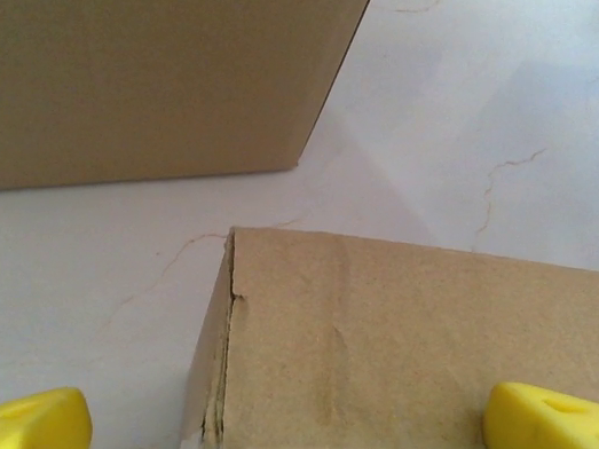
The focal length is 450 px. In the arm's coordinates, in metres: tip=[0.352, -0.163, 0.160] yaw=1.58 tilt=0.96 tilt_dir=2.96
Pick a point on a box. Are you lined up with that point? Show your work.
Box: pixel (351, 356)
Going straight down, the gripper lands at: (286, 409)
Offset right in the picture ~ 0.011 m
Offset up in the picture ~ 0.010 m
Picture right, in the arm's axes = (cos(yaw), sin(yaw)) = (cos(1.58), sin(1.58)) = (-0.009, 1.000)
Picture up, in the arm's axes = (-sin(yaw), cos(yaw)) = (-1.000, -0.009)
Move = offset right * picture right + offset up * picture up = 0.011 * (-0.009, 1.000) + 0.010 * (-1.000, -0.009) = (-0.010, 0.011) m
Target = tip + move = (0.352, -0.163) + (-0.010, 0.011) = (0.342, -0.152) m
Distance to move = sqrt((-0.010)**2 + 0.011**2) = 0.015 m
Lined up (within 0.02 m)? 0.015 < 0.02, so yes
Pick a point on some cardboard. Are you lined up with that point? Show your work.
Cardboard: pixel (57, 77)
Going straight down, the gripper lands at: (286, 409)
Offset right in the picture ~ -0.083 m
Offset up in the picture ~ 0.139 m
Picture right, in the arm's axes = (cos(yaw), sin(yaw)) = (cos(1.58), sin(1.58)) = (-0.009, 1.000)
Picture up, in the arm's axes = (-sin(yaw), cos(yaw)) = (-1.000, -0.009)
Move = offset right * picture right + offset up * picture up = -0.083 * (-0.009, 1.000) + 0.139 * (-1.000, -0.009) = (-0.138, -0.084) m
Target = tip + move = (0.352, -0.163) + (-0.138, -0.084) = (0.214, -0.247) m
Distance to move = sqrt((-0.138)**2 + (-0.084)**2) = 0.162 m
Lined up (within 0.02 m)? 0.162 >= 0.02, so no
